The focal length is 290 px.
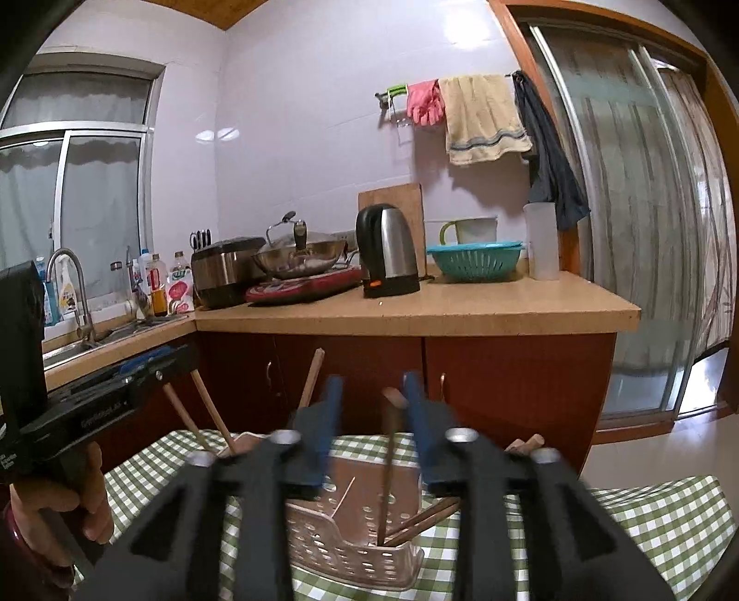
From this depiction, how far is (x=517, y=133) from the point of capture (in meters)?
0.69

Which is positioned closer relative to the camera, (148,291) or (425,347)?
(425,347)

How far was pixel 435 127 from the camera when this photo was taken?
2.897 feet

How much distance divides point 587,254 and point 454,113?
0.72 m

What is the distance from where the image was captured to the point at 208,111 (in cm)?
124.7

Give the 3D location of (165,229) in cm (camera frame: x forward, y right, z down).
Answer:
(114.1, -107.4, -42.6)

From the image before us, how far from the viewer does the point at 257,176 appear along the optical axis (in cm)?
126.0

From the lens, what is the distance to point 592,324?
0.36 m

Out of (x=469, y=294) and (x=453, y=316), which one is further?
(x=469, y=294)

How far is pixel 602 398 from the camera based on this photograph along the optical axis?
1.278 feet

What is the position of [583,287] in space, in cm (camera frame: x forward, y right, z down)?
(52.5, 49.4, -5.7)

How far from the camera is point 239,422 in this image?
2.727 ft

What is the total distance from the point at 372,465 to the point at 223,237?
5.267 ft

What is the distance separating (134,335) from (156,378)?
0.79 metres

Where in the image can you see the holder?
(350, 536)

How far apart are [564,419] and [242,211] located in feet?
5.24

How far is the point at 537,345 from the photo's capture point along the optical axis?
16.67 inches
